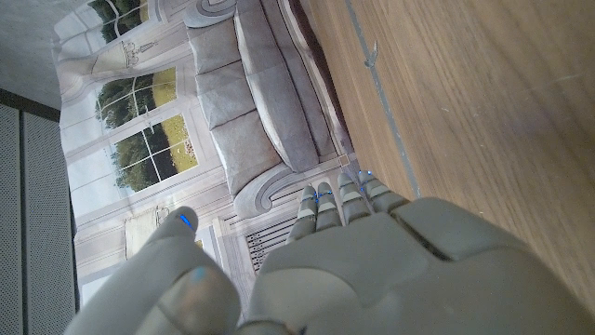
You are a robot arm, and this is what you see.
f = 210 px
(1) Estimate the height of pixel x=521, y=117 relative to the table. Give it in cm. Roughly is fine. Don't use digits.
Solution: Zero centimetres
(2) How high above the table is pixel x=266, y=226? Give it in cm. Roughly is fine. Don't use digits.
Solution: Twenty-eight centimetres
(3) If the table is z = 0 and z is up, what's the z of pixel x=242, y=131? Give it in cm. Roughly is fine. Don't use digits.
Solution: Twenty-eight centimetres
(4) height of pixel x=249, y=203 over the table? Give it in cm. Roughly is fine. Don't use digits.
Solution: Thirty-one centimetres
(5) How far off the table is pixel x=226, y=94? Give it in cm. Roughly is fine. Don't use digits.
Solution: Thirty centimetres
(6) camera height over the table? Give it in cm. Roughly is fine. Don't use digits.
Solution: Twelve centimetres
